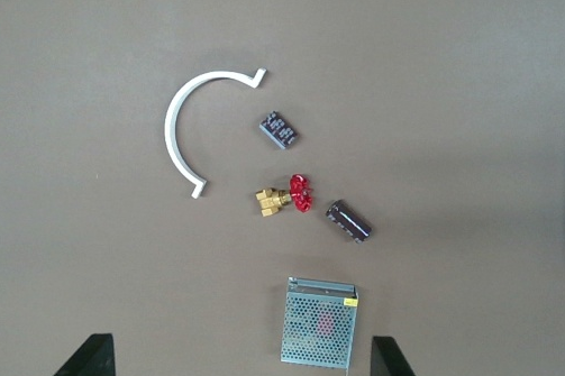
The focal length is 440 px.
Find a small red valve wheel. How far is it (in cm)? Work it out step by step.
Position in the image: (300, 191)
Edge pixels: (301, 174), (301, 210)
Size in pixels = 210 - 174 = 36 px
True size ≈ 4.9 cm
Depth = focal length × true size / size in pixels = 440 × 4.9 / 36 = 59.9 cm
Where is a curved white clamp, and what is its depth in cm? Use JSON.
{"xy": [252, 81], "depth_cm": 57.2}
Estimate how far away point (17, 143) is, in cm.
64.1
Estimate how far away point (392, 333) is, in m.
0.65
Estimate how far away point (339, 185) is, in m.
0.61
